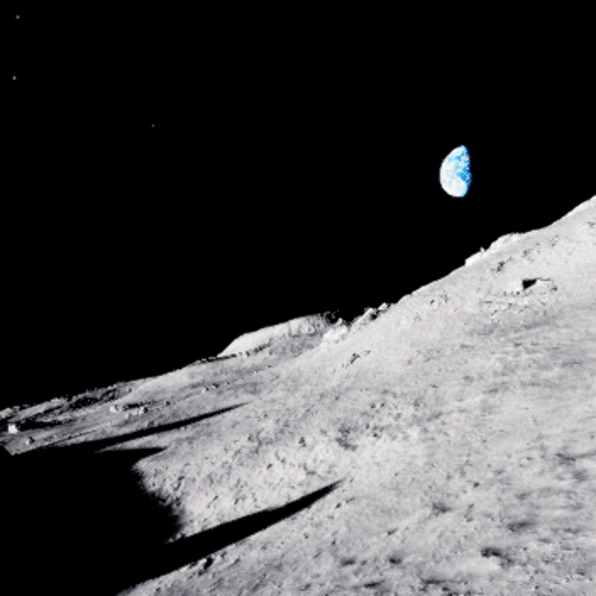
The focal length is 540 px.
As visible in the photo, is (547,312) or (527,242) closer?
(547,312)

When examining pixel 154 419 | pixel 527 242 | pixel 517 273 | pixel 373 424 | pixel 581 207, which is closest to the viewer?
pixel 373 424

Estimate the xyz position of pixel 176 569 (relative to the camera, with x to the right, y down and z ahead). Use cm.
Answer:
(-466, 1059, 2027)

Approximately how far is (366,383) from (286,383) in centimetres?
2699

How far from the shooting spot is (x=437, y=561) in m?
8.31

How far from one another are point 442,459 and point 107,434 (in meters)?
66.8

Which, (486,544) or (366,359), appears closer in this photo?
(486,544)

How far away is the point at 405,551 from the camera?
9.85 metres

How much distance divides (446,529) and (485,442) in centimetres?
939

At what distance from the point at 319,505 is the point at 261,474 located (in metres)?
11.7

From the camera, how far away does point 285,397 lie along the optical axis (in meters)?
64.4

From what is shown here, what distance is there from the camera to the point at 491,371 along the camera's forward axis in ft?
103

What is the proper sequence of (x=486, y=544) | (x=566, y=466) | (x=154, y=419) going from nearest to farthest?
(x=486, y=544), (x=566, y=466), (x=154, y=419)

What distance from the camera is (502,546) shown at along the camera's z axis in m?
7.79

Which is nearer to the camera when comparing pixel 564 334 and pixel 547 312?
pixel 564 334

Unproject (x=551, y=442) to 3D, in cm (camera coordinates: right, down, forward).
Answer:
(699, 406, 1429)

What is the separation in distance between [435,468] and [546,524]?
1080cm

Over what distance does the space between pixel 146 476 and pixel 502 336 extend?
101 feet

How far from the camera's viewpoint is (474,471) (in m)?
15.0

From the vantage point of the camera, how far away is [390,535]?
1195 cm

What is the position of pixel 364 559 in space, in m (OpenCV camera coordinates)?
(1.37, 5.40, 10.56)

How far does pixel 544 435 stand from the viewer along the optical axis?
51.1 feet

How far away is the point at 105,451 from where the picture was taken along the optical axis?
66.5m
